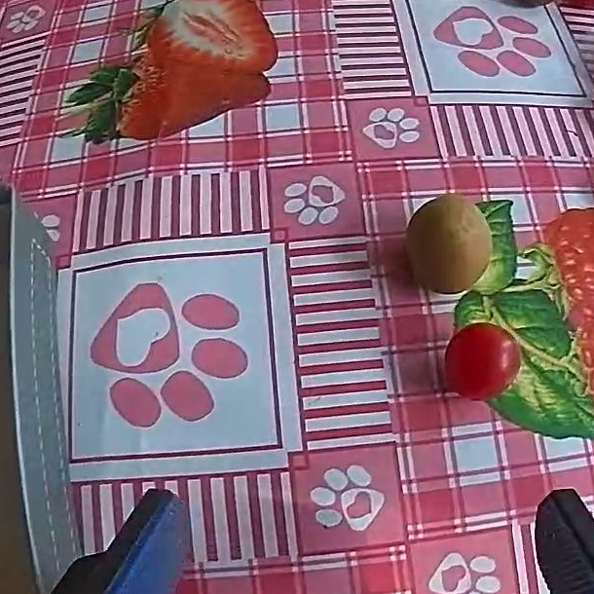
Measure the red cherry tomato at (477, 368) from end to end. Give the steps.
Actual size ≈ 2.1 cm
Edge pixels: (464, 395), (498, 327)
Apparent size = √((498 - 464)² + (395 - 327)²) = 76 px
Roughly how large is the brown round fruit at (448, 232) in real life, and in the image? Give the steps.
Actual size ≈ 2.8 cm
Edge pixels: (448, 194), (448, 293)
Apparent size = 293 - 194 = 99 px
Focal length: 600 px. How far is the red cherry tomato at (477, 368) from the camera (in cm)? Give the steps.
Distance = focal length · actual size / apparent size = 600 · 2.1 / 76 = 16.6 cm
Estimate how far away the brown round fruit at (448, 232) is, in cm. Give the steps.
Distance = focal length · actual size / apparent size = 600 · 2.8 / 99 = 17.0 cm
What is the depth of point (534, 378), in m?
0.174
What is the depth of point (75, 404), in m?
0.164
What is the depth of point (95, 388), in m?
0.166
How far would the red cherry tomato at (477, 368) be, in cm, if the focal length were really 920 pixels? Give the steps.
Distance = focal length · actual size / apparent size = 920 · 2.1 / 76 = 25.4 cm
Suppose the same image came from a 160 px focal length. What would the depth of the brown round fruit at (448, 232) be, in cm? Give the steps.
Distance = focal length · actual size / apparent size = 160 · 2.8 / 99 = 4.5 cm
